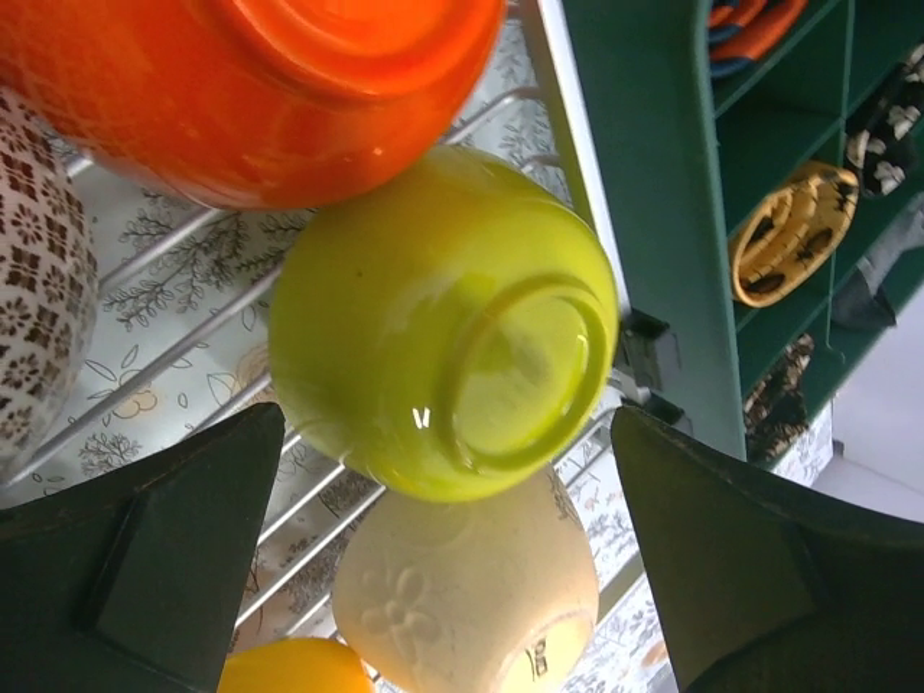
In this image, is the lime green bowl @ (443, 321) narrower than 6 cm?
No

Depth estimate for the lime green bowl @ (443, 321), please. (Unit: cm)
13.3 cm

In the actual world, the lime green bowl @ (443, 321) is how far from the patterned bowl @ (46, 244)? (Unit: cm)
7.8 cm

